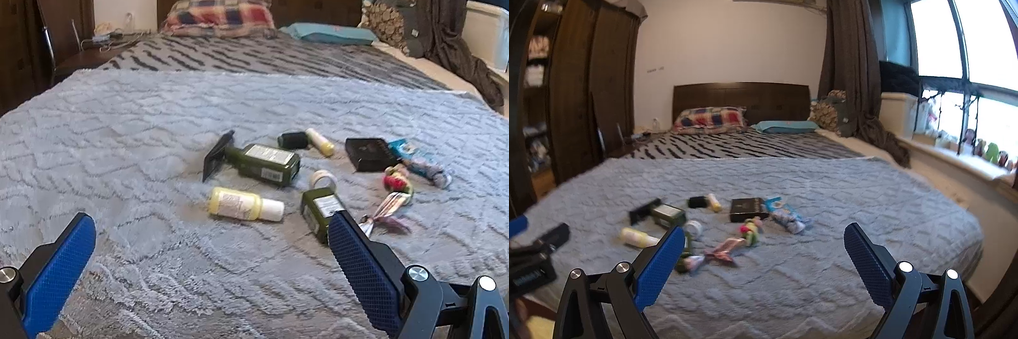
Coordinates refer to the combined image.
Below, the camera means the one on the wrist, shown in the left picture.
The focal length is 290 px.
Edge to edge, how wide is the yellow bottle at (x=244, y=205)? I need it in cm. 3.1
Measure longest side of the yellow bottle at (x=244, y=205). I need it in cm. 8.3
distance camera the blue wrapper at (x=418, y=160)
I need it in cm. 34.6
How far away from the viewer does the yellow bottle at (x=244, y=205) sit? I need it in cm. 28.9
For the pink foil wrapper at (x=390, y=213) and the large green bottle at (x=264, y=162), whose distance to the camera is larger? large green bottle
